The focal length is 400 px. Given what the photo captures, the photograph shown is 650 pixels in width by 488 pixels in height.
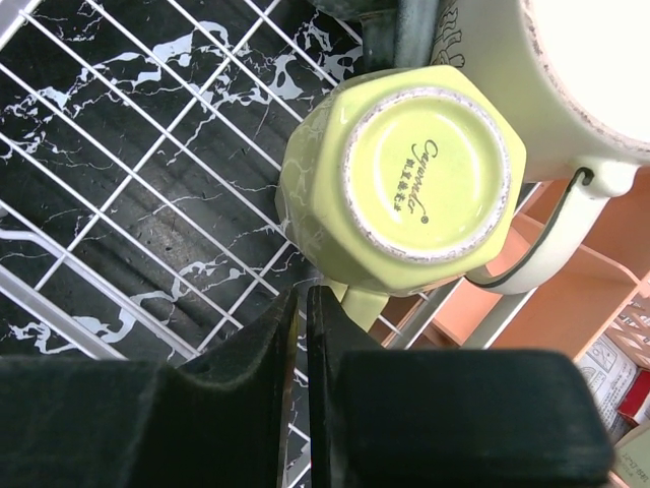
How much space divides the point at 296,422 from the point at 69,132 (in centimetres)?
23.4

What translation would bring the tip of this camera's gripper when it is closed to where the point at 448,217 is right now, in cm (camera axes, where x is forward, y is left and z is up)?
(-4.1, -4.1, 2.5)

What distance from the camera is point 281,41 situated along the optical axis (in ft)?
0.815

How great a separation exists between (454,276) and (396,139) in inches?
1.67

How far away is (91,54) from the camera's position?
0.773 ft

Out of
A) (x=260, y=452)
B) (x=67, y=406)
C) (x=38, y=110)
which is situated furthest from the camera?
(x=38, y=110)

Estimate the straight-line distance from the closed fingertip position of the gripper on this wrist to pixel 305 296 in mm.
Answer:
117

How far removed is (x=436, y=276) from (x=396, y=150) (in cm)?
3.6

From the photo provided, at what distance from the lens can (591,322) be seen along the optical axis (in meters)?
0.202

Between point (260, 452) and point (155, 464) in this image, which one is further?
point (260, 452)

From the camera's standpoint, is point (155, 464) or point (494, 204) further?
point (494, 204)

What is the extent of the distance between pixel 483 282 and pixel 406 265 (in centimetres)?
7.4

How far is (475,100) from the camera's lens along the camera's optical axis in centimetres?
10.7

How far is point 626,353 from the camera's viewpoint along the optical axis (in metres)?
0.288

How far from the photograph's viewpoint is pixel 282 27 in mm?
248

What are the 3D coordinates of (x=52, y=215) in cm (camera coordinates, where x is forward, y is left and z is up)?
(24.2, 16.7, 2.0)

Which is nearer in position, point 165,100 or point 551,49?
point 551,49

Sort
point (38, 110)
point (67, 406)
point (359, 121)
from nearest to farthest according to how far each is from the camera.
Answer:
point (67, 406) → point (359, 121) → point (38, 110)

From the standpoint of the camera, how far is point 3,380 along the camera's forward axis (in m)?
0.031

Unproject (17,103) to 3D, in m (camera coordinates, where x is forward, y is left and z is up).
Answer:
(0.234, 0.182, 0.085)

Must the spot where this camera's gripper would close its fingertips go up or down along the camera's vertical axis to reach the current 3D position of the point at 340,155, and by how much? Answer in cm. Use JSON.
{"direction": "up", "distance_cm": 4.1}

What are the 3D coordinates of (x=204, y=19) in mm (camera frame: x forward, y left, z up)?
(242, 74, 139)

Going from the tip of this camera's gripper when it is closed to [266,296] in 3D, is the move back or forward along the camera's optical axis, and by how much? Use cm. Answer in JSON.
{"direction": "forward", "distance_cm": 11.3}

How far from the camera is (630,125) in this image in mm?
112

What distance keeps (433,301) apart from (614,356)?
0.167 metres

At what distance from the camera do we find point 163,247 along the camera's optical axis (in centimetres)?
25.1

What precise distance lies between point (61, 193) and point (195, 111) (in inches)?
3.77
